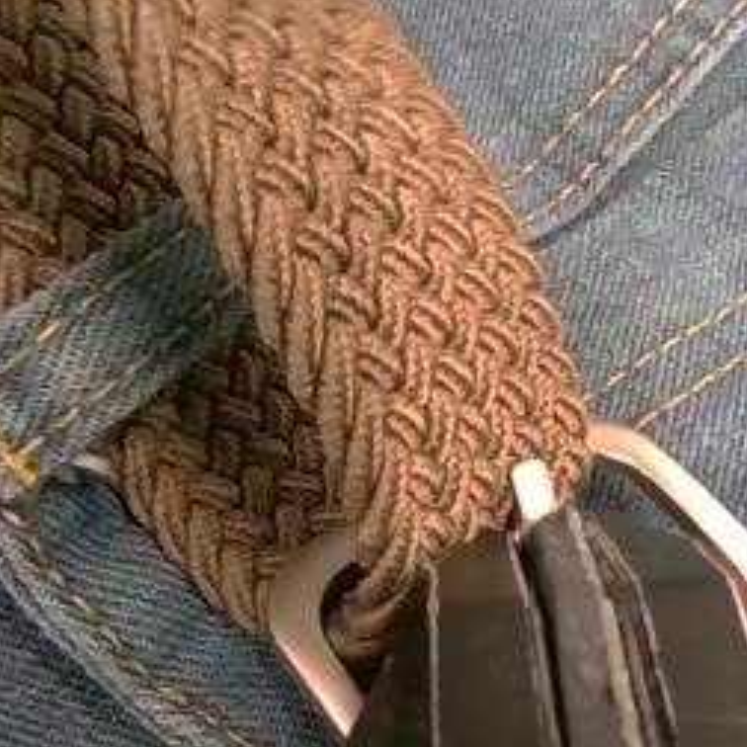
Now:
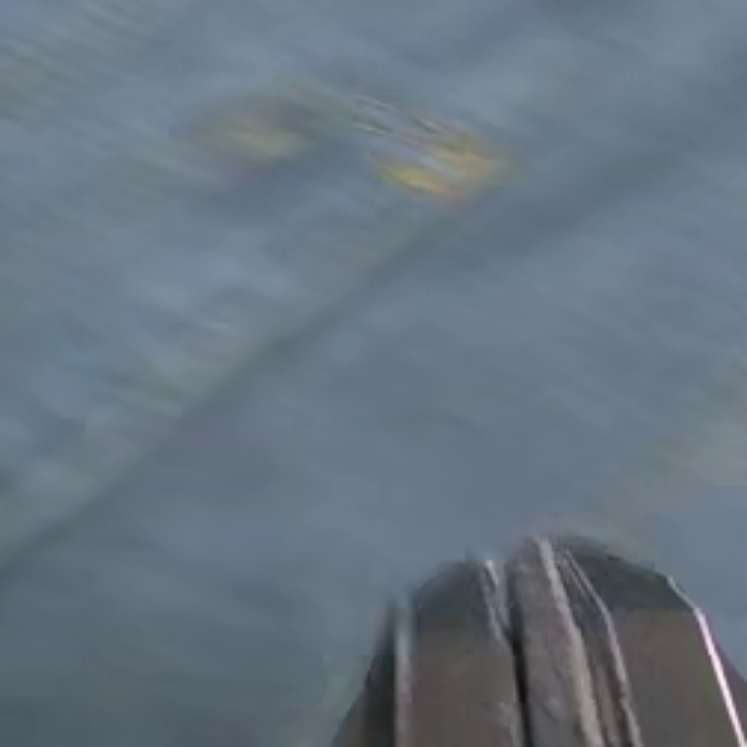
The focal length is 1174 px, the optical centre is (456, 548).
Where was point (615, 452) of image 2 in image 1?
out of view
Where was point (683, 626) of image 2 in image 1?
on the gripper
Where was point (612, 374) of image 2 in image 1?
out of view
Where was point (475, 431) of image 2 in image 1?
out of view
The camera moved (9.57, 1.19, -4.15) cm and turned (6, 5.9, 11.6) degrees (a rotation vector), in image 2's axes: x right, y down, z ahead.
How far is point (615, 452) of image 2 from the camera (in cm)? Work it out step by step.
In image 1: out of view, so can't triangulate
Estimated depth: about 18.0 cm
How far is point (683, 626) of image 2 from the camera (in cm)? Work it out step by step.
In image 1: it moves with the camera, so can't triangulate
Estimated depth: about 7.8 cm
